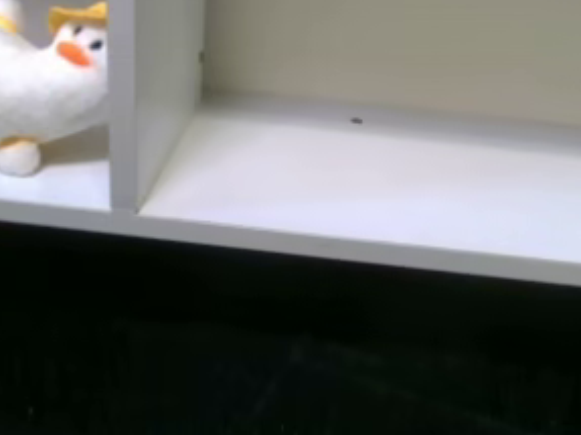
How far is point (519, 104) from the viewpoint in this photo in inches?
19.18

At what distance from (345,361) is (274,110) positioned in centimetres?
19.3

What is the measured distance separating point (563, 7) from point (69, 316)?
1.236ft

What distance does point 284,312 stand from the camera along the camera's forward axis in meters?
0.381

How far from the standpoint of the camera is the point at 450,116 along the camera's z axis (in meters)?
0.483

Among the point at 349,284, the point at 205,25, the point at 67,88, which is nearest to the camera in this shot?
the point at 67,88

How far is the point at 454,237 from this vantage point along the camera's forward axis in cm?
32.4

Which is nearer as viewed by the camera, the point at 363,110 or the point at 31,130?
the point at 31,130

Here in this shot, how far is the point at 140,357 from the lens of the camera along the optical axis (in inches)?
13.45

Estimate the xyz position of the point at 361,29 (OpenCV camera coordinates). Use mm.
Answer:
(50, -132, 463)

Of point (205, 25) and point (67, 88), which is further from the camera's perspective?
point (205, 25)

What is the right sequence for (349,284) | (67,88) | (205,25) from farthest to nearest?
(205,25) > (349,284) > (67,88)

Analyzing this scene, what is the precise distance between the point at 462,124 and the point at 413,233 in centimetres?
17.5

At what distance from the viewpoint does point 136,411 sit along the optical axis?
311 mm

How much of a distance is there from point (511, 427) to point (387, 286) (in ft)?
0.378

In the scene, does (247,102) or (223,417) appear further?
(247,102)

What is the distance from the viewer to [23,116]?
31.1 centimetres

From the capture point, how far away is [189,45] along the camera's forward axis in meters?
0.406

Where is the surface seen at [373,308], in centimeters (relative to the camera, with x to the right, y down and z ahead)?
(4.9, 5.4, 39.1)

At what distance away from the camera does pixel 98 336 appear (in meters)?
0.351

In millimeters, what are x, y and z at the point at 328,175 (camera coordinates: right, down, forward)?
(21, -24, 373)

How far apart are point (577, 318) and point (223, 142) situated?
0.236 meters

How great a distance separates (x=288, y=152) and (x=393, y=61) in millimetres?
131
